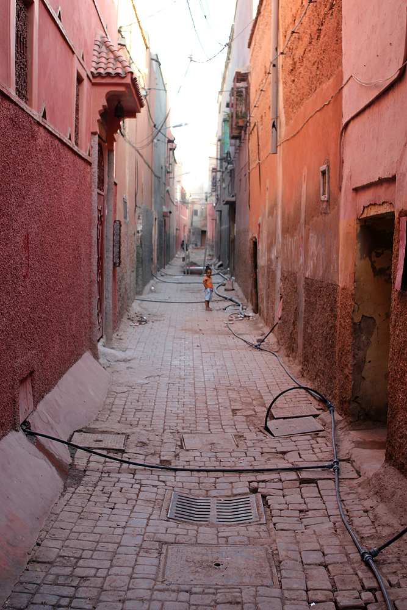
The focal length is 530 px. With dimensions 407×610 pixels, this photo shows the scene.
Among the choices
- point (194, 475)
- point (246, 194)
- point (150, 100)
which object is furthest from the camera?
point (150, 100)

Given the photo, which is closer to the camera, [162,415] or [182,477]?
[182,477]

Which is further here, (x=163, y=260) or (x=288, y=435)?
(x=163, y=260)

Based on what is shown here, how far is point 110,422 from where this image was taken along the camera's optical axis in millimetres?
6359

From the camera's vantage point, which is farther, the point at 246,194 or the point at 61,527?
the point at 246,194

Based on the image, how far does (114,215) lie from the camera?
36.7 feet

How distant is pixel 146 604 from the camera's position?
125 inches

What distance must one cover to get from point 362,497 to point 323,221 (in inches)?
153

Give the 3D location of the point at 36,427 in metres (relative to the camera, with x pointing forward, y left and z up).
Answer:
(4.89, 1.53, -1.13)

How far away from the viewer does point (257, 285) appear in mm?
14789

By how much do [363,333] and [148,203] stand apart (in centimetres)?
1706

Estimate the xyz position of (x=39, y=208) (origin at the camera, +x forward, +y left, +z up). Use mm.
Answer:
(5168, 1588, 939)

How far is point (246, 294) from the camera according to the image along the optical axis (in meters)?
18.0

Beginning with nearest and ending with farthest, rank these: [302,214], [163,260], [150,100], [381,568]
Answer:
[381,568], [302,214], [150,100], [163,260]

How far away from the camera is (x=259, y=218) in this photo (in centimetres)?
1470

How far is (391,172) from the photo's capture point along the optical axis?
4.58 meters

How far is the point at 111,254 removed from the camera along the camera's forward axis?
10383mm

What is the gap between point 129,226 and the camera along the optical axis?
14.7 m

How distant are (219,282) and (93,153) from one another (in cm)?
1665

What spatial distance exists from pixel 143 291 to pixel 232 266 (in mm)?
6563

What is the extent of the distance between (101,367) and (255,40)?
1207 cm

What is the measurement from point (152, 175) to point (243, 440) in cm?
1958

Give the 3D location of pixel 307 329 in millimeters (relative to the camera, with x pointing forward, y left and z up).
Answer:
(8047, -1577, -374)
